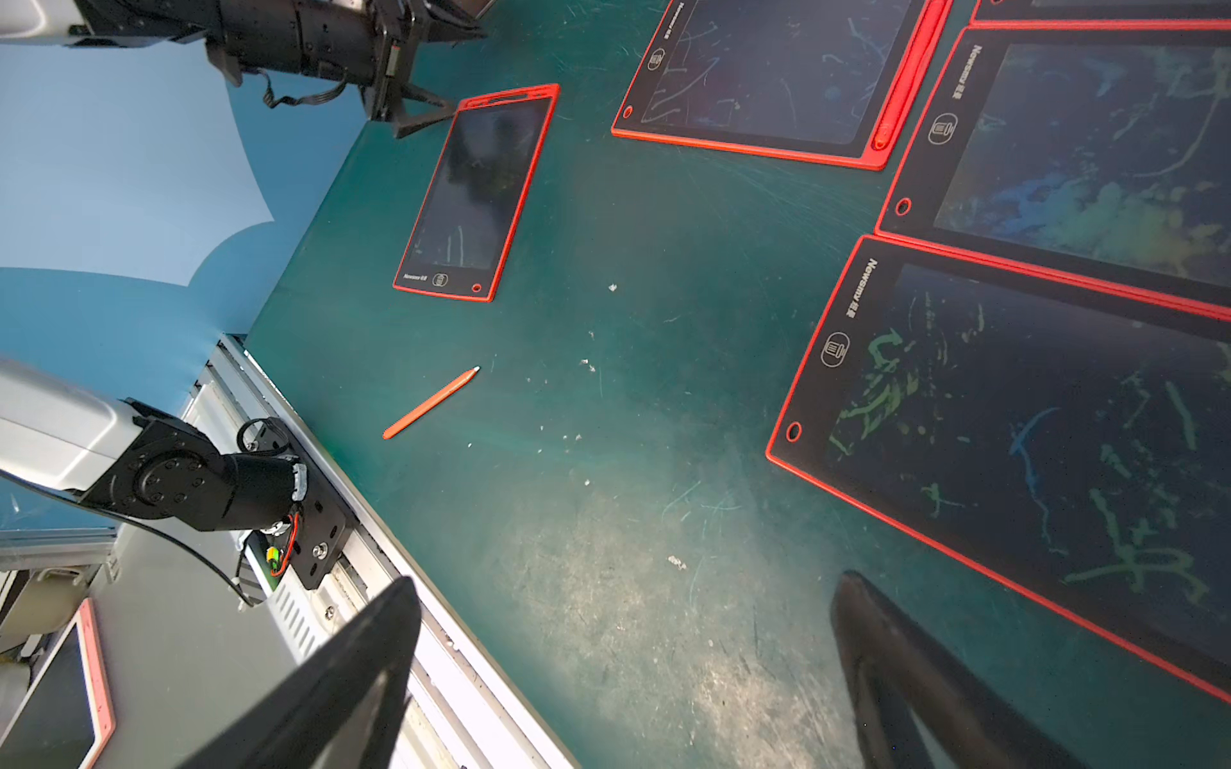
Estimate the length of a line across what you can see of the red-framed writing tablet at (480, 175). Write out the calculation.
True size ≈ 23.1 cm
Edges: (442, 296), (508, 90)
Size in the image = √((508 - 442)² + (296 - 90)²) = 216 px
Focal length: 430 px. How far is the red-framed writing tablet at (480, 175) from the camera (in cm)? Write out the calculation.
Distance from the camera = focal length · true size / size in the image = 430 · 23.1 / 216 = 46.0 cm
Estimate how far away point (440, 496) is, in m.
0.364
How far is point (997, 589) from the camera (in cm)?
20.4
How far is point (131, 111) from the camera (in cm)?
46.7
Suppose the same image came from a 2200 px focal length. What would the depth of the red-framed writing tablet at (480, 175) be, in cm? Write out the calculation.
Distance from the camera = focal length · true size / size in the image = 2200 · 23.1 / 216 = 235.3 cm
